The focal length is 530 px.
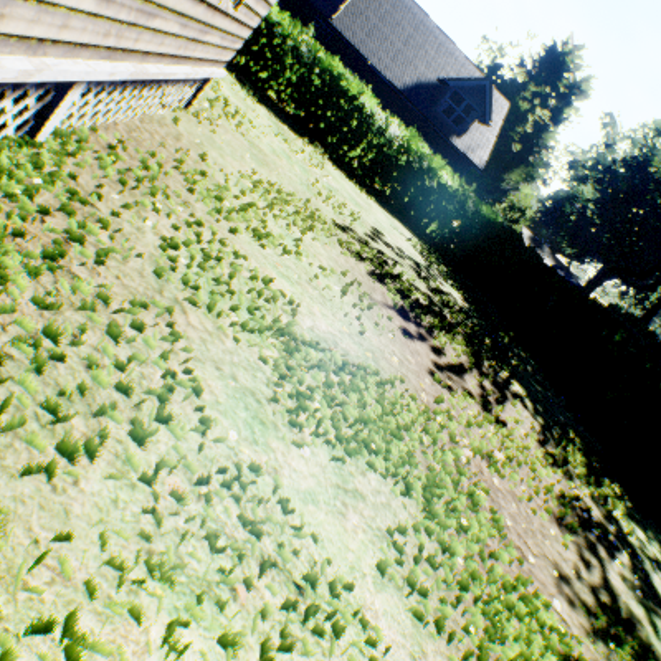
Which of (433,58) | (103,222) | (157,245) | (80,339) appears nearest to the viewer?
(80,339)

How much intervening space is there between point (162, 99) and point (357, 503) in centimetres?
627

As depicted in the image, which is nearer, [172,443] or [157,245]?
[172,443]

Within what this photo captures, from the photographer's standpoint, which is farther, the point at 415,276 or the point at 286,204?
the point at 415,276

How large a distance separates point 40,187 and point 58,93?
0.93 m

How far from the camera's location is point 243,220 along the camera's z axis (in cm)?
667

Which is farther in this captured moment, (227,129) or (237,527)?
(227,129)

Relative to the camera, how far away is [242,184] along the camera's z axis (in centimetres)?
803

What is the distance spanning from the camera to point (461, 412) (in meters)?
6.88

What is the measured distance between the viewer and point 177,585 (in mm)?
2666

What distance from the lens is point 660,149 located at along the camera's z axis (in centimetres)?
5927

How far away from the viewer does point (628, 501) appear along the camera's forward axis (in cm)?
959

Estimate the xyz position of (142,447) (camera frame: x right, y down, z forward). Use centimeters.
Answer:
(-98, 59, 310)

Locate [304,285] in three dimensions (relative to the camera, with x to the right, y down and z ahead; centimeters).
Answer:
(-28, -59, 653)

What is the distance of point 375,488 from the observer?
4.34 m

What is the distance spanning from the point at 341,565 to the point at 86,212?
3.20m

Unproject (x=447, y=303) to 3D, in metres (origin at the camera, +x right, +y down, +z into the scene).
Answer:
(2.57, -0.64, 11.31)

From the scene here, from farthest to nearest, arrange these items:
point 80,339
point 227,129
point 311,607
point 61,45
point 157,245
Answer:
point 227,129 → point 157,245 → point 61,45 → point 80,339 → point 311,607

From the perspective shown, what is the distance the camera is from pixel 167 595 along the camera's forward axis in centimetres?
260

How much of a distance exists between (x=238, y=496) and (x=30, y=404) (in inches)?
47.1

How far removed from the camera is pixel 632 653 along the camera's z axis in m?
5.14

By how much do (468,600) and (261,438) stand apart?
191 centimetres

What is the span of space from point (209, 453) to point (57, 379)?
0.93 meters
